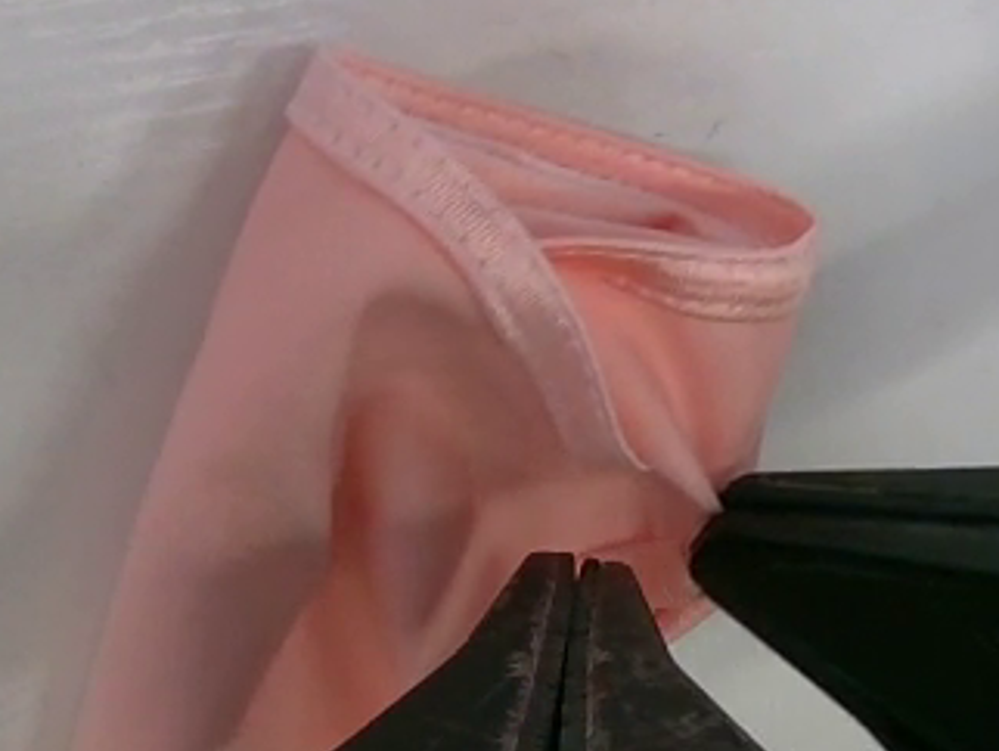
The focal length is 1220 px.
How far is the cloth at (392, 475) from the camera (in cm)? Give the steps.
True span ≈ 6.5 cm
Opposite edges: (177, 409), (684, 565)
Span in pixels = √((684 − 177)² + (565 − 409)²) = 530 px
Distance from the camera = focal length × true span / span in pixels = 1220 × 6.5 / 530 = 15.0 cm
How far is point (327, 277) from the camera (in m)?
0.139
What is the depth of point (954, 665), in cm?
14.0
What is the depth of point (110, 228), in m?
0.133
